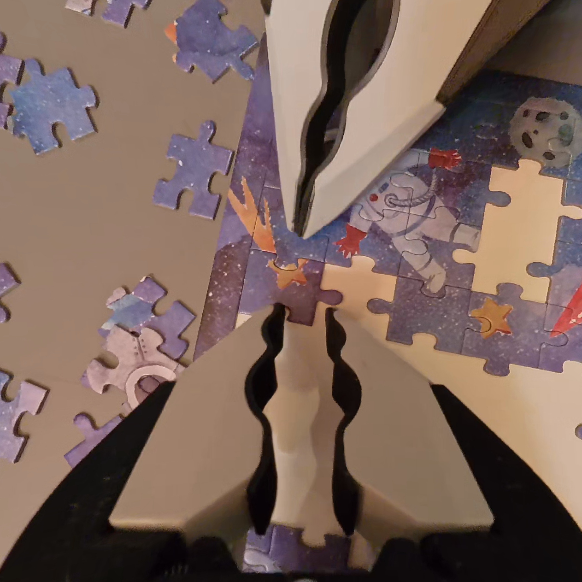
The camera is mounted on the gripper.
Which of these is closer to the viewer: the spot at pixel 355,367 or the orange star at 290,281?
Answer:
spot at pixel 355,367
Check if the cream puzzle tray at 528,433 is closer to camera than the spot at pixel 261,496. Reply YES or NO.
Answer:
NO
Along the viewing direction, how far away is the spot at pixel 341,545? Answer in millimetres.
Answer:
133
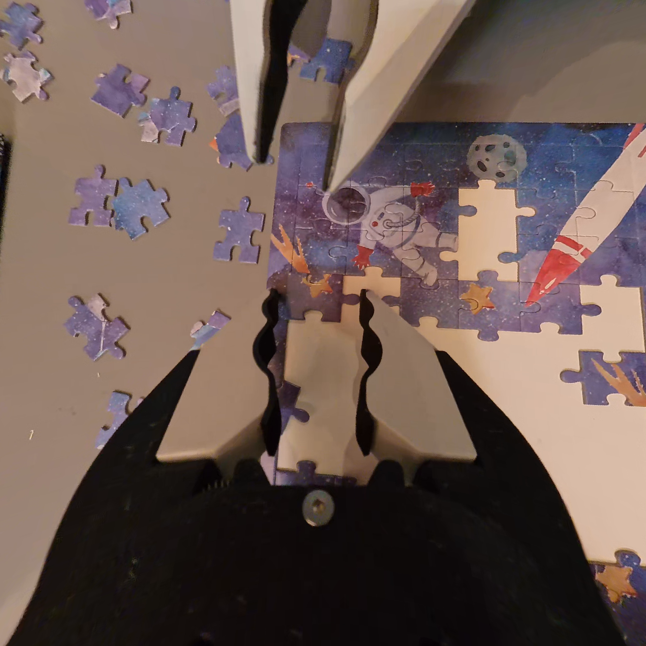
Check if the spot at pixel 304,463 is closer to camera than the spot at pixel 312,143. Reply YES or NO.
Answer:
YES
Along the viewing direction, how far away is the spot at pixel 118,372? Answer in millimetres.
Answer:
158
